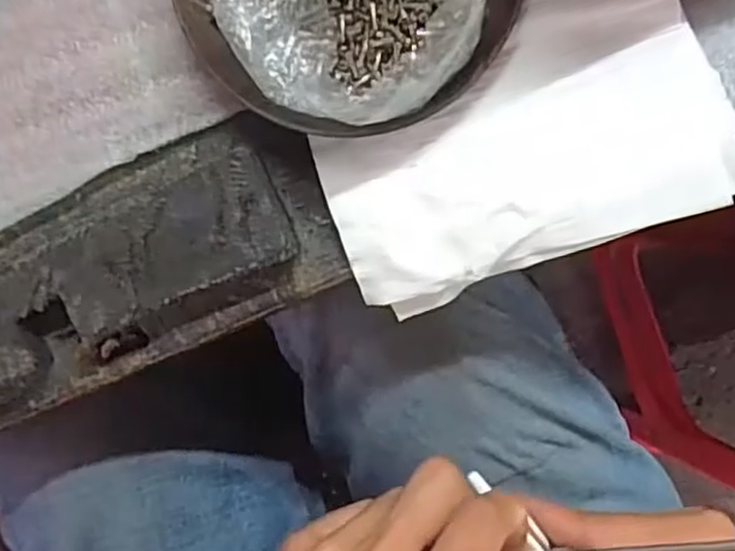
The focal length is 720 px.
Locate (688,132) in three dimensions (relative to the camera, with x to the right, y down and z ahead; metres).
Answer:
(0.108, -0.048, 0.244)

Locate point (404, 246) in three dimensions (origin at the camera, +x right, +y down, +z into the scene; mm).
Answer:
(13, -10, 257)

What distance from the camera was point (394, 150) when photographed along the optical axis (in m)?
0.254

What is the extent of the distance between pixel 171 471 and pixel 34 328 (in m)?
0.109

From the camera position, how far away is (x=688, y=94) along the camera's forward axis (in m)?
0.245

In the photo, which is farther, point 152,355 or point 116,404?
point 116,404

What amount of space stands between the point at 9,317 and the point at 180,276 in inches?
2.45

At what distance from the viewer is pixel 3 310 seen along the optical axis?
250 millimetres

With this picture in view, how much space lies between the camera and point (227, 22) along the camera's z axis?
0.715 ft

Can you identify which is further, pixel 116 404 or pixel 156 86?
pixel 116 404

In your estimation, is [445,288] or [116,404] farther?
[116,404]

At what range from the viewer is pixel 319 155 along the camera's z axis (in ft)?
0.838

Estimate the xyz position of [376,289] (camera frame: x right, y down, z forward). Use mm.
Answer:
(3, 5, 264)

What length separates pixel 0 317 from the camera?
9.85 inches

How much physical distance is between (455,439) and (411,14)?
18.1 centimetres

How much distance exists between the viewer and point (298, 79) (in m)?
0.230

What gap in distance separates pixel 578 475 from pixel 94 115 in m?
0.261

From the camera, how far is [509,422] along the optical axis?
0.325m

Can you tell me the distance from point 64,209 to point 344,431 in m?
0.162

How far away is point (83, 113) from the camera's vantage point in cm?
26.0
